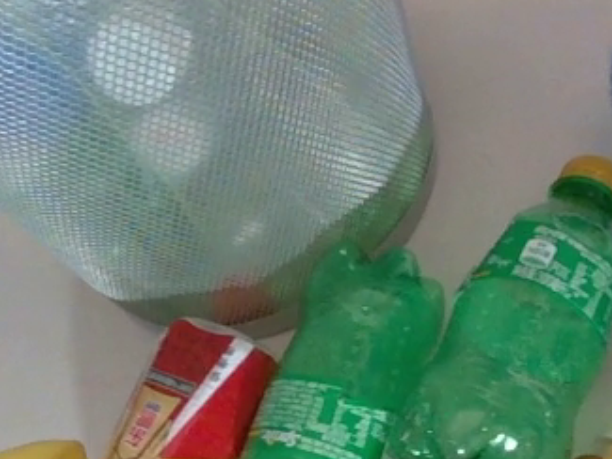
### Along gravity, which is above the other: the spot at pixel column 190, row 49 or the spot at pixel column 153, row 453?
The spot at pixel column 190, row 49 is higher.

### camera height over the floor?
It's 0.299 metres up.

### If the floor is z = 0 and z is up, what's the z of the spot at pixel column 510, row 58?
It's 0.000 metres up.

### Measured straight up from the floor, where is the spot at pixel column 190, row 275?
Its height is 0.066 metres.

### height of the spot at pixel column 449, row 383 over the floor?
It's 0.063 metres up.

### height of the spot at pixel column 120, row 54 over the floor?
Its height is 0.182 metres.

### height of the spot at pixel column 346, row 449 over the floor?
Its height is 0.053 metres.

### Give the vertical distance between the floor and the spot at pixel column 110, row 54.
Its height is 0.183 metres.

